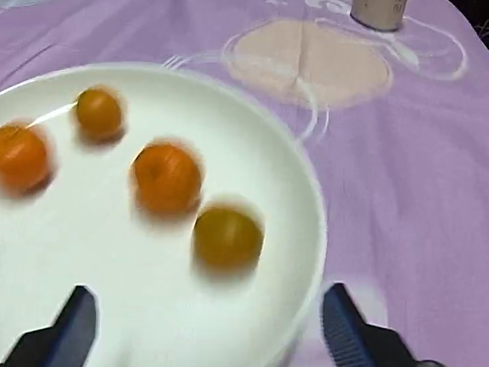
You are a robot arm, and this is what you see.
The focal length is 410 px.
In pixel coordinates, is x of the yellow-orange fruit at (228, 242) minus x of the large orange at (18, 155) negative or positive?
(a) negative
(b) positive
b
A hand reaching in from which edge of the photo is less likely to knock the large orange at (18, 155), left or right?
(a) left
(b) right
b
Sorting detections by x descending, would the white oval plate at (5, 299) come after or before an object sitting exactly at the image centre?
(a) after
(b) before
a
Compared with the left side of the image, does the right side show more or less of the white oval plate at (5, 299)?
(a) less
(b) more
a
